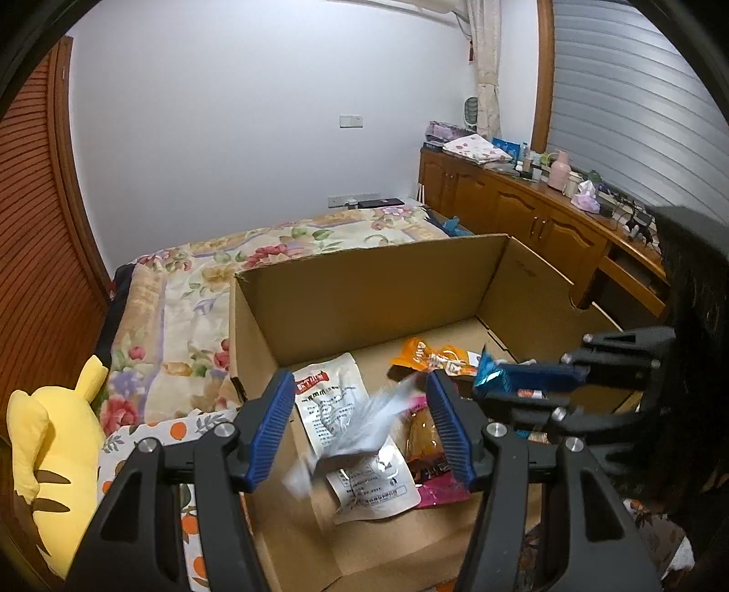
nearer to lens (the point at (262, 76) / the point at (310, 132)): The point at (262, 76)
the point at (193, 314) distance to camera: 0.726 m
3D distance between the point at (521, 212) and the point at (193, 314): 1.566 m
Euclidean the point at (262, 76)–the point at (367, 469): 1.896 m
